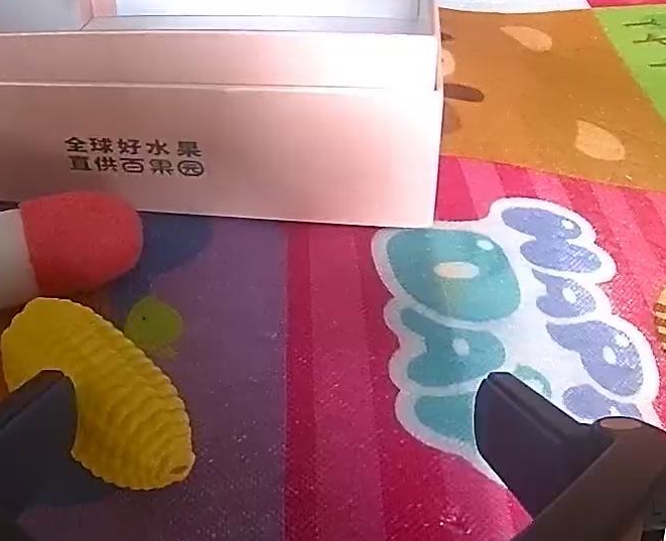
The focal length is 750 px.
Work out which of point (374, 375) and point (22, 158) is closer to the camera.
point (374, 375)
For this image, determine the depth of point (424, 105). Answer in cm. A rough figure will do. Just the number.
22
Tell me the distance from the viewpoint to point (605, 511). Answer in cm. A rough figure will do. Just the number.
7
what's the gap in depth from point (166, 226) to point (577, 79)
Answer in cm. A rough figure will do. Just the number.
13
Need depth of point (584, 74) from the camera. Answer in cm. A rough figure will do. Just the number.
39
